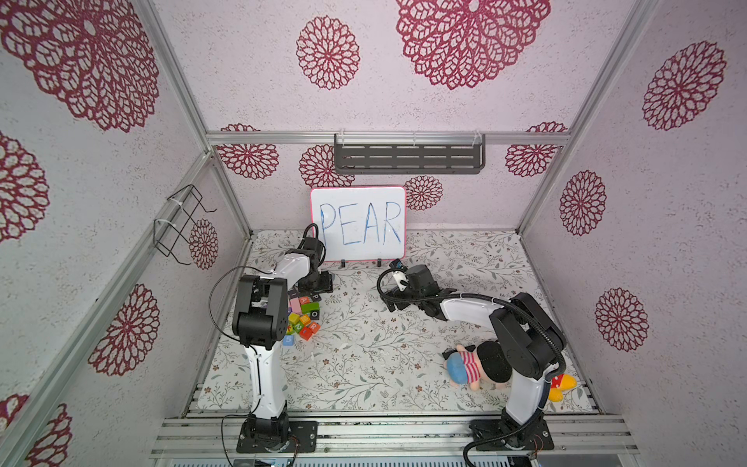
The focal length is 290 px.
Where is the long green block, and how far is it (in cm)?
(306, 308), 99.5 cm
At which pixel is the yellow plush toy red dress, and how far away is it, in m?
(560, 383), 0.794 m
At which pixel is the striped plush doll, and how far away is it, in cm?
(483, 365), 80.6 cm
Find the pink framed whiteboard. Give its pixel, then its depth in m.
(355, 224), 1.070 m
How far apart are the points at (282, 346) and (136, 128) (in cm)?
68.8
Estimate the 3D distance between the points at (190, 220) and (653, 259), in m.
1.21
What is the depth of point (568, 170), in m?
1.01
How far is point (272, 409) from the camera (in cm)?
63.5
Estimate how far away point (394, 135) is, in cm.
93.6
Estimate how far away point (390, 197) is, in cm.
106.1
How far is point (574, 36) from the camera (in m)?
0.76
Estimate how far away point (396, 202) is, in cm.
106.2
